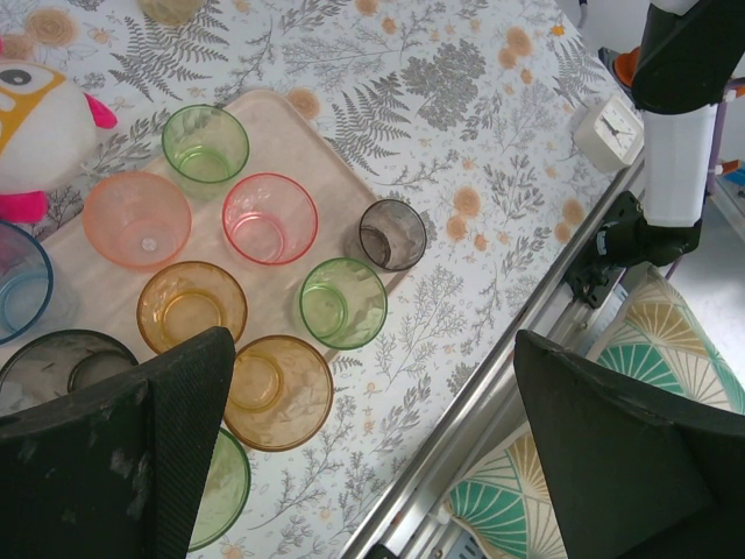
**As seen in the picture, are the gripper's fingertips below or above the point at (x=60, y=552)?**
above

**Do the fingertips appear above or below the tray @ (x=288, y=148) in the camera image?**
below

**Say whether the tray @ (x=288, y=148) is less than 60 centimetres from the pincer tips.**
yes

